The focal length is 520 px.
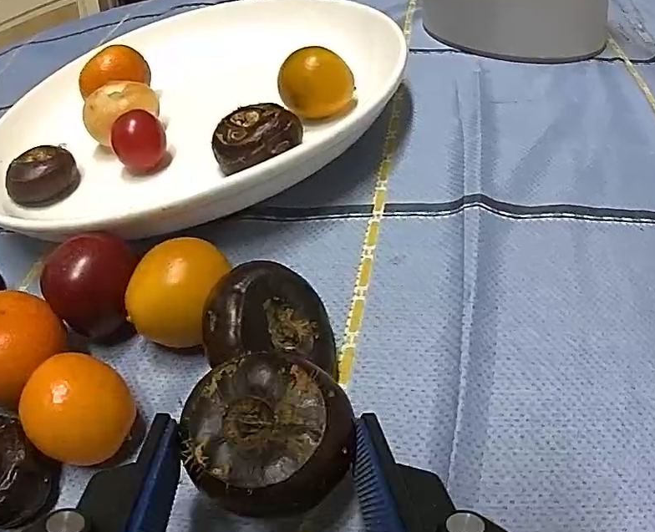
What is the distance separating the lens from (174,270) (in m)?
0.160

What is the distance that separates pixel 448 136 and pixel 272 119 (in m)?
0.087

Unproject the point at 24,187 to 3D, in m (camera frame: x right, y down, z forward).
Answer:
(-0.155, -0.043, 0.231)

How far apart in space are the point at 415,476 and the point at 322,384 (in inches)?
1.29

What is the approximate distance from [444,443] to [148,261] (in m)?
0.111

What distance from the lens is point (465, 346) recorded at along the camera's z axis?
16.2 cm

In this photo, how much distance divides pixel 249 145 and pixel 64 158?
10.8cm

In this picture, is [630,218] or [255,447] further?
[630,218]

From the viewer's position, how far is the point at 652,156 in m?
0.216

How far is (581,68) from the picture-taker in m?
0.286

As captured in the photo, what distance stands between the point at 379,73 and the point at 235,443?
205 mm

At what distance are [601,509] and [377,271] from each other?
115mm

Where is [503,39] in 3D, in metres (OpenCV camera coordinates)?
(0.115, -0.144, 0.293)

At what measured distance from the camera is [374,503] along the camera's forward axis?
99 mm

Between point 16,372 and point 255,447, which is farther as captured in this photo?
point 16,372

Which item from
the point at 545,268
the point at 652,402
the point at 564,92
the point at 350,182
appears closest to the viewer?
the point at 652,402

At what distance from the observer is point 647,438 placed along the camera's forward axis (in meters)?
0.129

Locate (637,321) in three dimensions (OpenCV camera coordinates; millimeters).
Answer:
(110, 17, 158)

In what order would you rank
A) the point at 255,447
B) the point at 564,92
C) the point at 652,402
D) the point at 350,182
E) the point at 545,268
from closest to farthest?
the point at 255,447 → the point at 652,402 → the point at 545,268 → the point at 350,182 → the point at 564,92

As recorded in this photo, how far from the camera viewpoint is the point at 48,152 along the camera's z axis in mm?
241

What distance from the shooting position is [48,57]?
477 millimetres

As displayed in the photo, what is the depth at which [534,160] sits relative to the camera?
22.5cm

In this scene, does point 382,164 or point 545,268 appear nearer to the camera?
point 545,268
